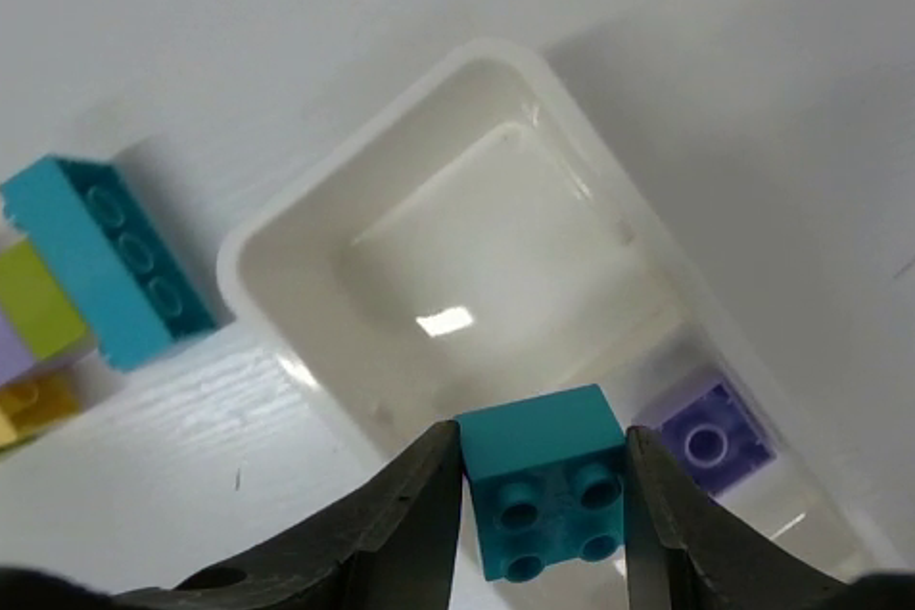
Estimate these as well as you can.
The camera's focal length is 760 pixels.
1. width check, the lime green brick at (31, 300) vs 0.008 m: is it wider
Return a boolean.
True
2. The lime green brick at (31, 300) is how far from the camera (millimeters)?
217
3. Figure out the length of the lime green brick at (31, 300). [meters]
0.033
